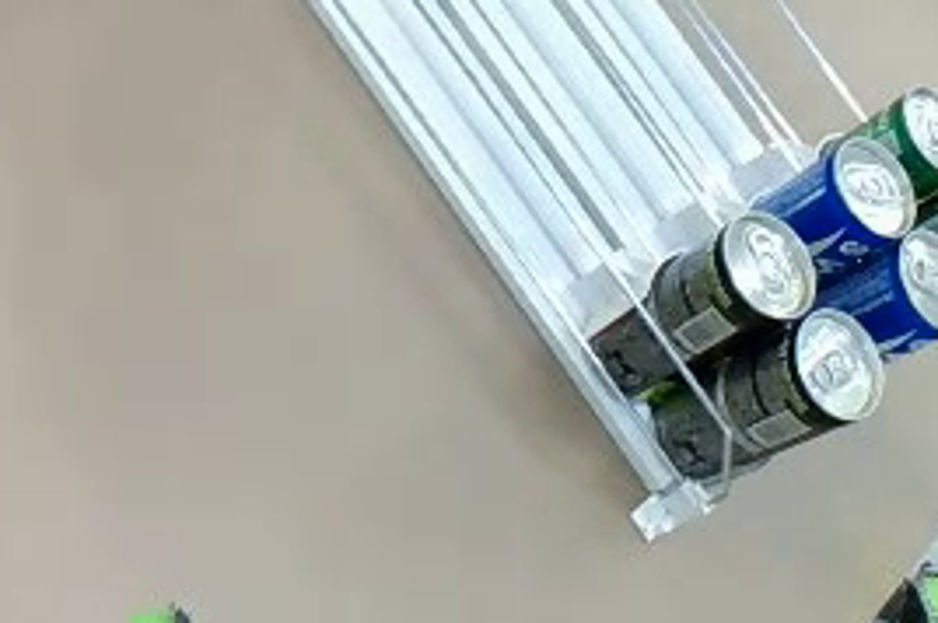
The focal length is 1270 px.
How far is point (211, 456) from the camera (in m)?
0.531
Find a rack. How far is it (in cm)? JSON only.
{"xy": [565, 85], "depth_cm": 69.8}
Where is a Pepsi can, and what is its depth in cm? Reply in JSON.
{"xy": [915, 295], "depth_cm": 56.3}
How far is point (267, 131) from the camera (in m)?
0.605
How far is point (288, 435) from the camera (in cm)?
55.1
